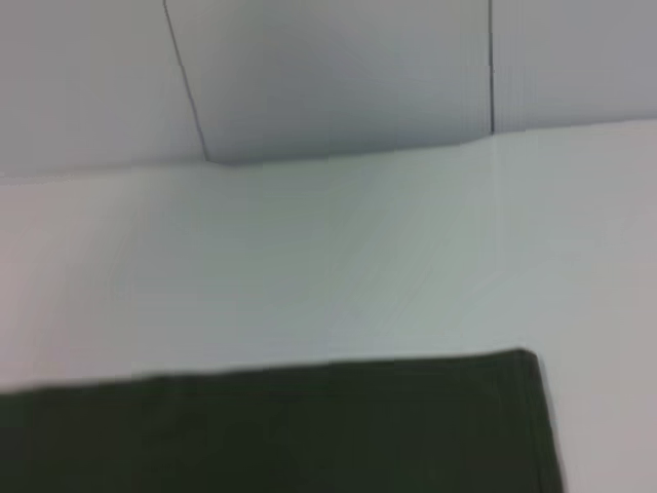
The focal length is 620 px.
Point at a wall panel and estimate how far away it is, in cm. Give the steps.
Position in the image: (339, 73)
Opposite edges: (188, 81), (488, 81)
Apparent size = 488 − 188 = 300 px
Actual size ≈ 39.1 cm
Distance = focal length × actual size / apparent size = 620 × 39.1 / 300 = 80.8 cm
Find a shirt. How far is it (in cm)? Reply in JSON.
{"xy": [278, 430], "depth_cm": 44.1}
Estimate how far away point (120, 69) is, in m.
0.843
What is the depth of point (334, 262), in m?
0.621
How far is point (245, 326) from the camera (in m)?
0.556
